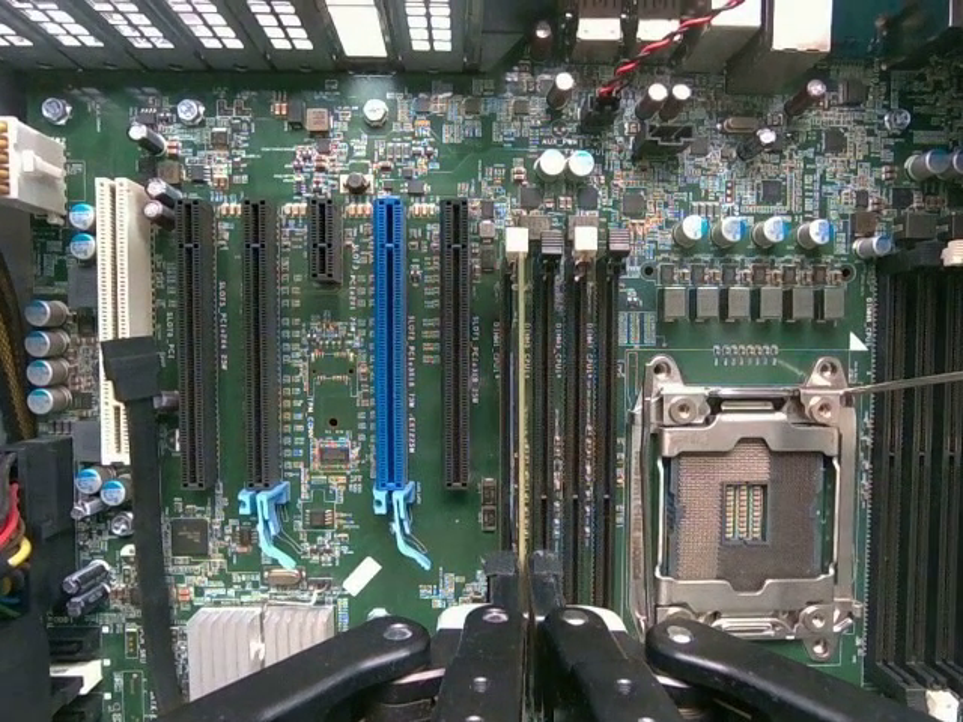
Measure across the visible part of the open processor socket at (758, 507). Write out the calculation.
Real size ≈ 7.5 cm
Endpoints: (631, 505), (853, 509)
Size in the image = √((853 - 631)² + (509 - 505)²) = 222 px
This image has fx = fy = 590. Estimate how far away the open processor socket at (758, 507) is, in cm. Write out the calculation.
Distance = focal length · real size / size in the image = 590 · 7.5 / 222 = 19.9 cm
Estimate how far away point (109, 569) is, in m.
0.192
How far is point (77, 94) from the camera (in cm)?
18.5
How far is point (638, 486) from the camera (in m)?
0.194
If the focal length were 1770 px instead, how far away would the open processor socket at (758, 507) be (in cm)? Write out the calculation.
Distance = focal length · real size / size in the image = 1770 · 7.5 / 222 = 59.8 cm
